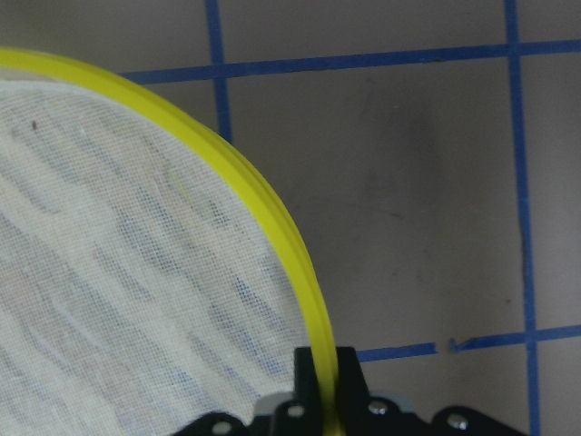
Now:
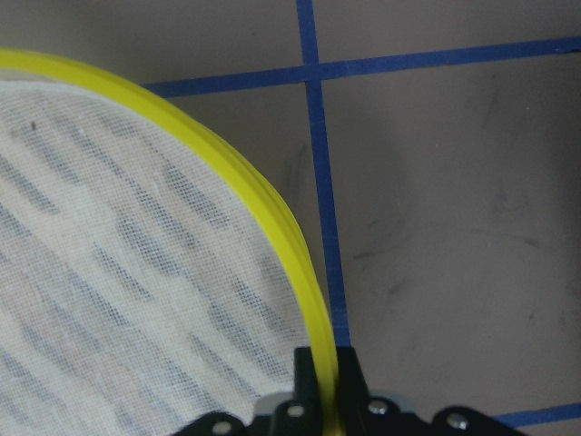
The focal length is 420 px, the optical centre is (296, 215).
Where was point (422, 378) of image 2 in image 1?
hidden
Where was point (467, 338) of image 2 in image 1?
[341, 290]
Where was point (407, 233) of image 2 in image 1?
[295, 206]
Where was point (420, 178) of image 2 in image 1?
[306, 161]
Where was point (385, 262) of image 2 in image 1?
hidden
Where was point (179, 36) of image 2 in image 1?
[108, 38]
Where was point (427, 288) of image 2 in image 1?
[310, 250]
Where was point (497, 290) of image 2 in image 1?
[367, 252]
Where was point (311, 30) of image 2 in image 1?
[219, 36]
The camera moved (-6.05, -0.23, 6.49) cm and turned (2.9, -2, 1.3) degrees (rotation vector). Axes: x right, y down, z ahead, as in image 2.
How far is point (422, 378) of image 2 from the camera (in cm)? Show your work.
Same point in image 1: hidden, so can't triangulate
Estimated depth ≈ 27.1 cm
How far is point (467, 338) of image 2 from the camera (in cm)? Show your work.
Same point in image 1: (341, 290)
Lens distortion: small
Without the rotation = (341, 290) rotated by (-2.9, 2, -1.3) degrees = (358, 311)
Shift in x = 358 - 467 = -109 px
Pixels from centre = 358 - 296 = 62 px
Depth = (focal length · move right - pixels from centre · move ahead) / shift = (420 · (-6.05) - 62 · 6.49) / (-109) = (-2541 - 402.38) / (-109) = -2943.38 / (-109) = 27.0 cm
